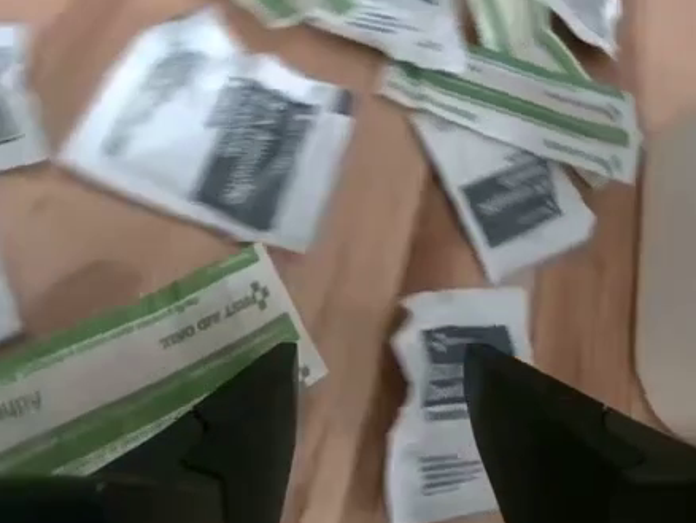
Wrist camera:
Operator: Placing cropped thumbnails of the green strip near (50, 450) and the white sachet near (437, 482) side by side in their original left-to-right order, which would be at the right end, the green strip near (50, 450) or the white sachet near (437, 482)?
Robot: the white sachet
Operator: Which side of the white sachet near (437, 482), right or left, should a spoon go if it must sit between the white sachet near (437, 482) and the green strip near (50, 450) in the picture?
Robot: left
